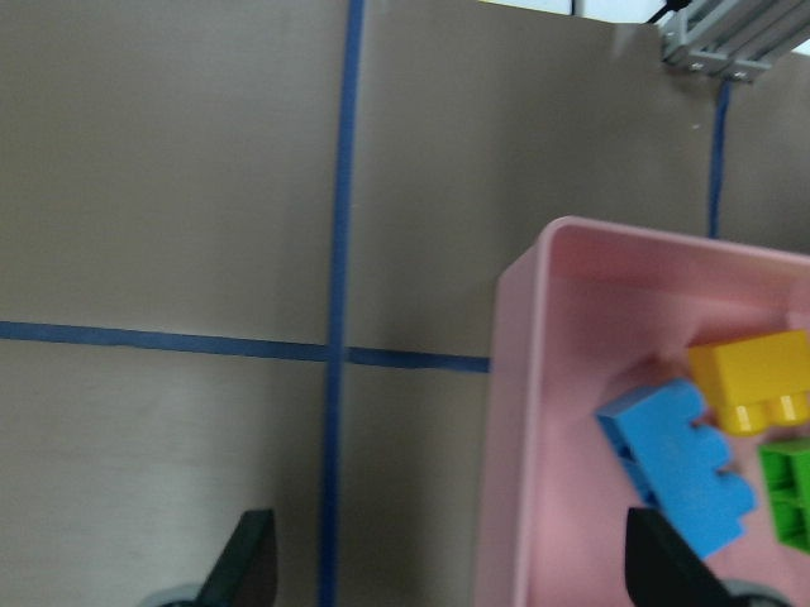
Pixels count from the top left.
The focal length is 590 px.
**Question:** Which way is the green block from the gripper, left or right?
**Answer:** Right.

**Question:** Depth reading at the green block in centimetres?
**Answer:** 36.6 cm.

